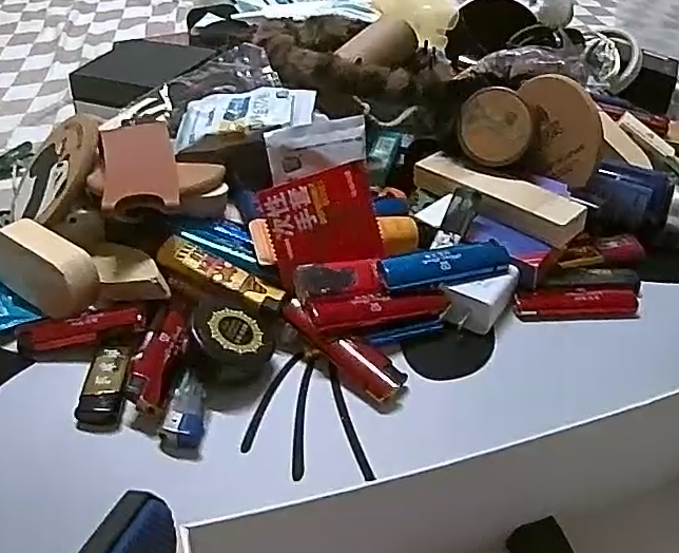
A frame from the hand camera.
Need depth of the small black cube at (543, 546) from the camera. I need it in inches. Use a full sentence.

The estimated depth of the small black cube at (543, 546) from the camera is 11.5 inches.

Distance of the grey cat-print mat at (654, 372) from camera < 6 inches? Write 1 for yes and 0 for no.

0

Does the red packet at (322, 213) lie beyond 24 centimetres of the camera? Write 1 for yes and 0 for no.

1

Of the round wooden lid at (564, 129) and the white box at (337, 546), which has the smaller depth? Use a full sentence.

Of the two, the round wooden lid at (564, 129) and the white box at (337, 546), the one nearest the camera is the white box.

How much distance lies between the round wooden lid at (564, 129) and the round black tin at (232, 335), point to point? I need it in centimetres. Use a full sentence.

Taking depth into account, the round wooden lid at (564, 129) and the round black tin at (232, 335) are 24.6 centimetres apart.

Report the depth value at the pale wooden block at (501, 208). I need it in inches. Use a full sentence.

The pale wooden block at (501, 208) appears at a camera distance of 14.8 inches.

